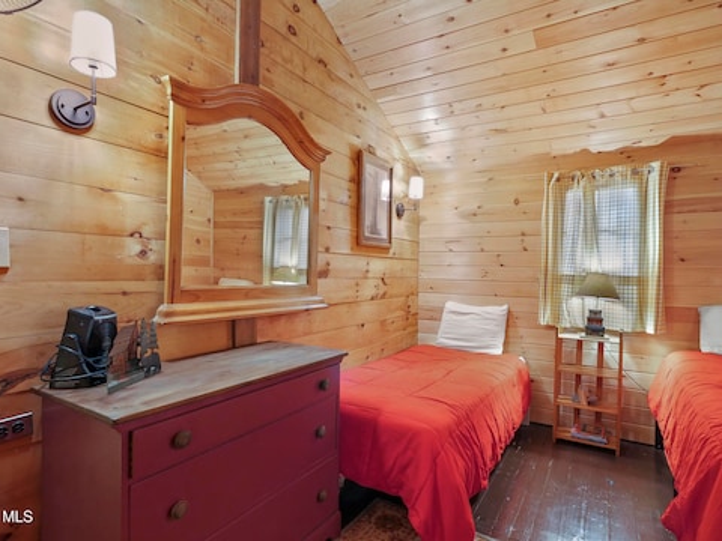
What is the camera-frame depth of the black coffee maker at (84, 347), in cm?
114.6
